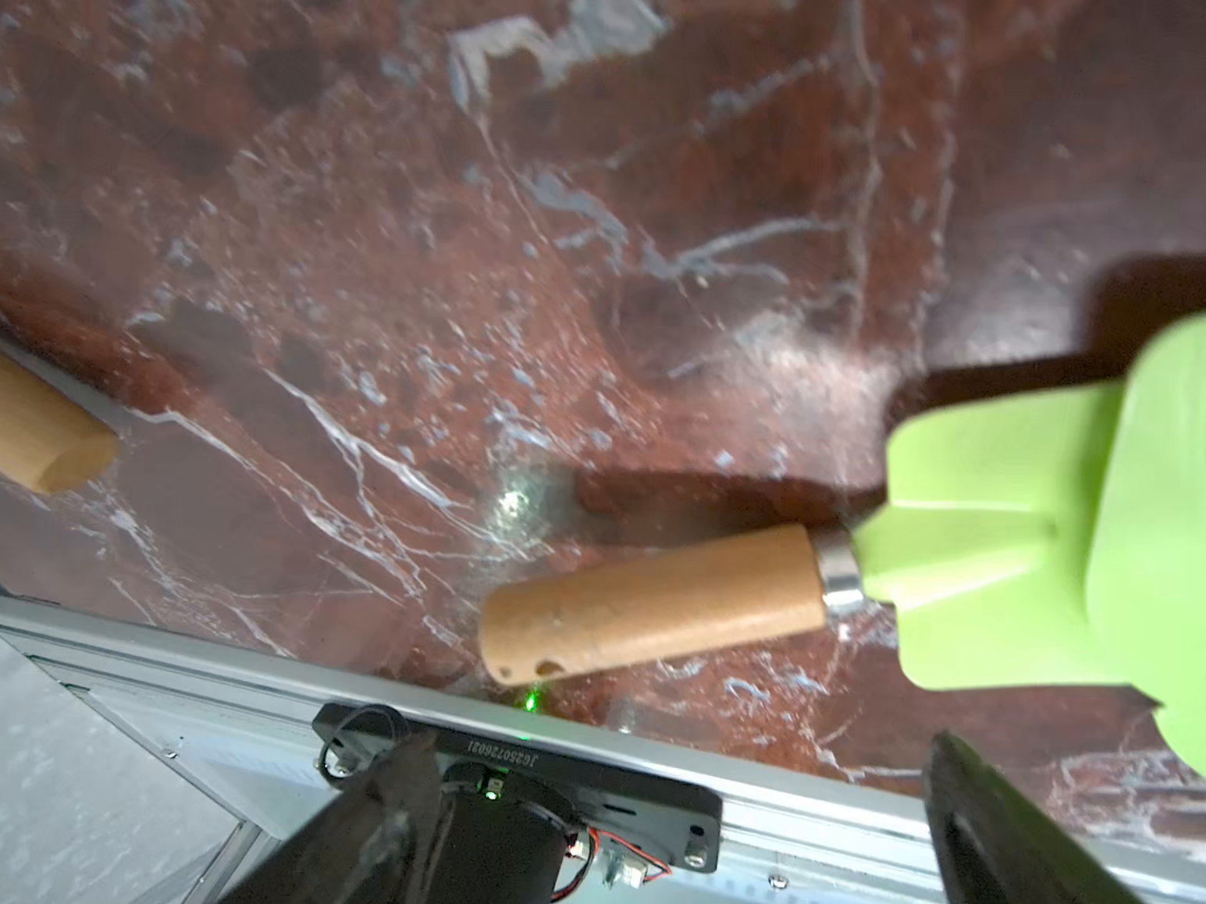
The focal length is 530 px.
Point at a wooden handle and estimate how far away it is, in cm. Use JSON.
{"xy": [735, 590], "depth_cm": 11.6}
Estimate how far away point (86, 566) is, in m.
0.23
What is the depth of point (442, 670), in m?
0.21
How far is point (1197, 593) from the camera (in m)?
0.11
